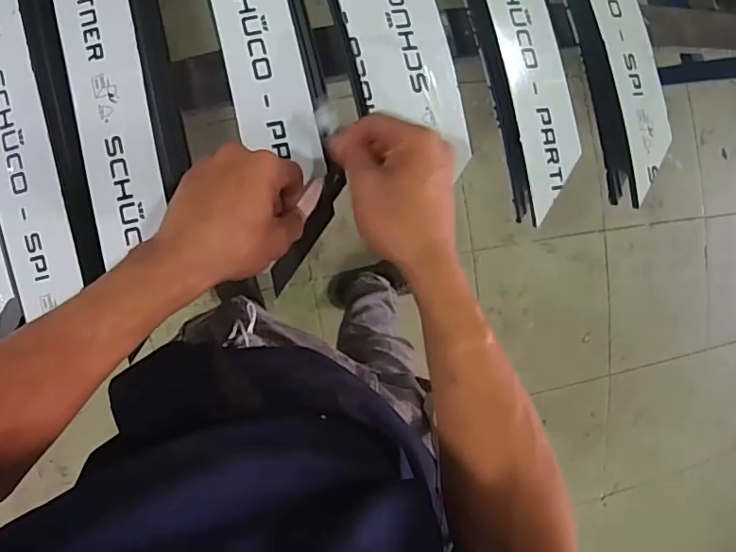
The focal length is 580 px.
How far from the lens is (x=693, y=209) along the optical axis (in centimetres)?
152.1

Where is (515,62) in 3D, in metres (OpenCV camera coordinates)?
(0.142, -0.193, 0.493)

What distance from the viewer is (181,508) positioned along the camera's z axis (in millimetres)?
245

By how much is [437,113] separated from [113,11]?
0.920 ft

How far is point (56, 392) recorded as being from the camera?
1.019 ft

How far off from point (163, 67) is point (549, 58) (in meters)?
0.35

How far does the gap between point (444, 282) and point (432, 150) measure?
0.09m

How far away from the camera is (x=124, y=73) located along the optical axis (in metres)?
0.43

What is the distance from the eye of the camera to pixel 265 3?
0.44 meters

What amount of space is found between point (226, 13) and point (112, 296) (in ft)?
0.84

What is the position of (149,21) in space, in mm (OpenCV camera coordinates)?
(-179, -239, 468)

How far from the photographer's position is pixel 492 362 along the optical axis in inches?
15.00

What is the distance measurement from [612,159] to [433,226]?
29.0 centimetres

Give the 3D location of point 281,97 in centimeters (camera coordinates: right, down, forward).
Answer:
(-6.4, -14.7, 45.9)

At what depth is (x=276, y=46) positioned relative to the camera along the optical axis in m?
0.45

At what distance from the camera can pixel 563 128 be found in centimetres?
50.8

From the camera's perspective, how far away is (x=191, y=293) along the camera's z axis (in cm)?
35.8

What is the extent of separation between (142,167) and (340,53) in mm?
212
